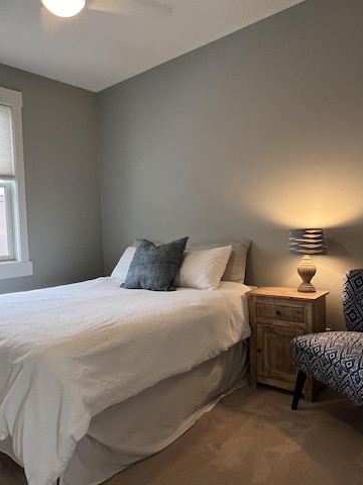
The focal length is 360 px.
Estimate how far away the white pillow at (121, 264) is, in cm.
343.4
